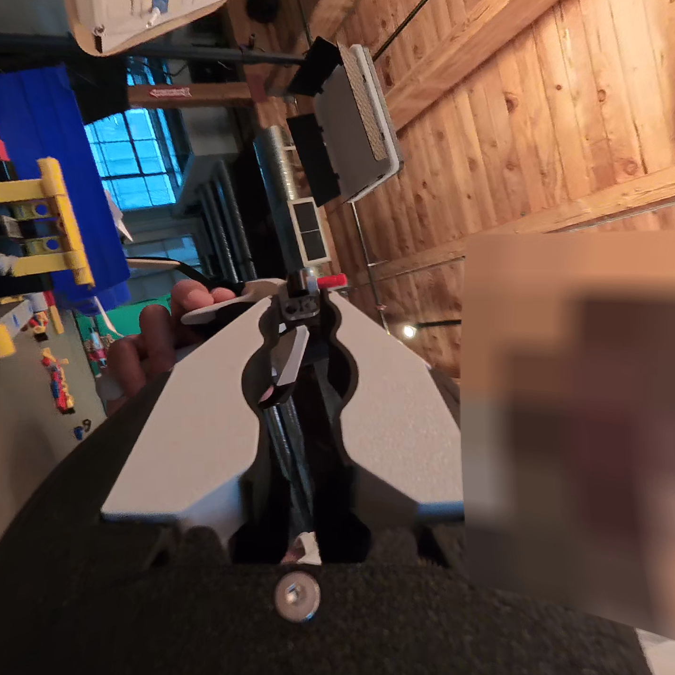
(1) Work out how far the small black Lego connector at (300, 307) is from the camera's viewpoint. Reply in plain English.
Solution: Maybe 14 cm.
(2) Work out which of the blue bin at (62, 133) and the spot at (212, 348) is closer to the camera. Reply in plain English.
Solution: The spot at (212, 348).
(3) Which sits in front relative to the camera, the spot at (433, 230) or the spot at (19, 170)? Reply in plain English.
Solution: The nearer one is the spot at (19, 170).
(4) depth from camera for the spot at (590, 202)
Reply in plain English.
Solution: Roughly 210 cm from the viewpoint.
